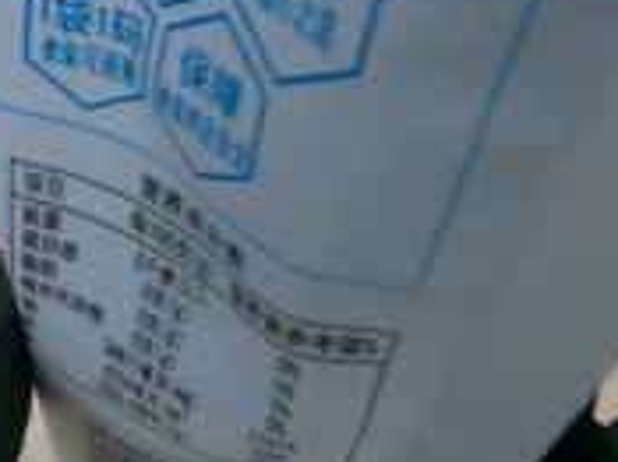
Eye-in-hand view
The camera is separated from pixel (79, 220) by 62 mm.
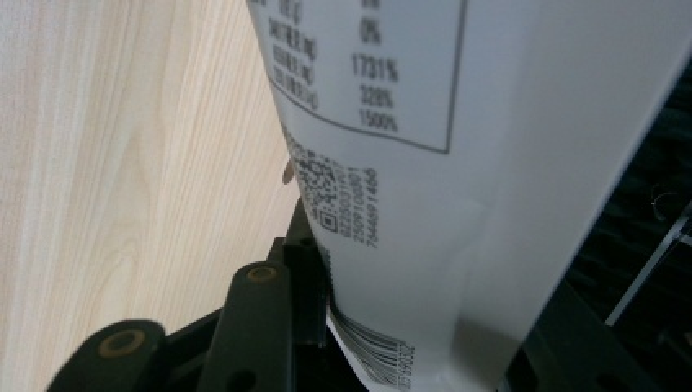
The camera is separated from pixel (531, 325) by 61 mm.
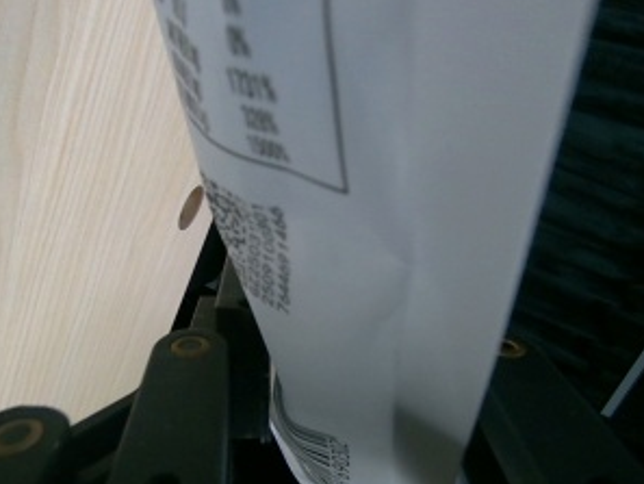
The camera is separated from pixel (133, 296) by 420 mm.
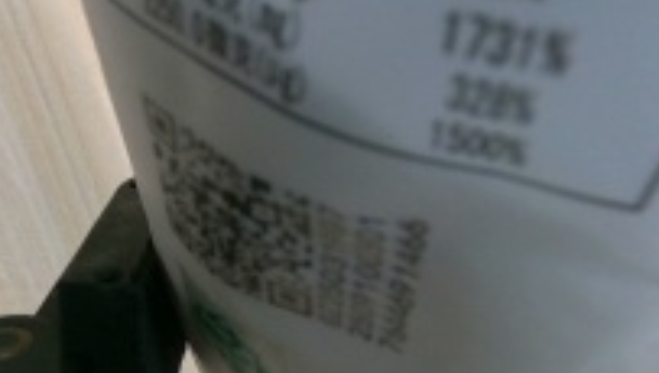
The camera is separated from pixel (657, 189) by 44 mm.
